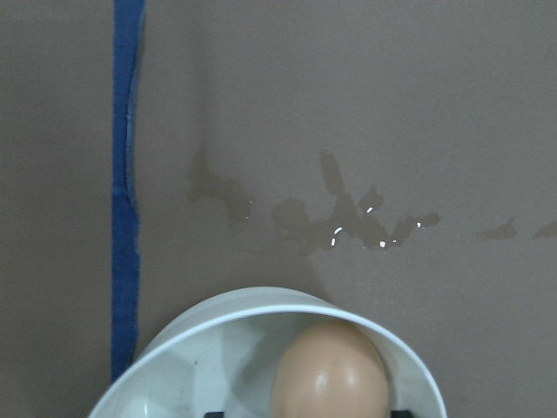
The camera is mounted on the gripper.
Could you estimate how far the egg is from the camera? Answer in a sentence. The z-distance from the camera to the egg is 14.1 cm.
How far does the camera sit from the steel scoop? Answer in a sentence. I can't see the steel scoop here.
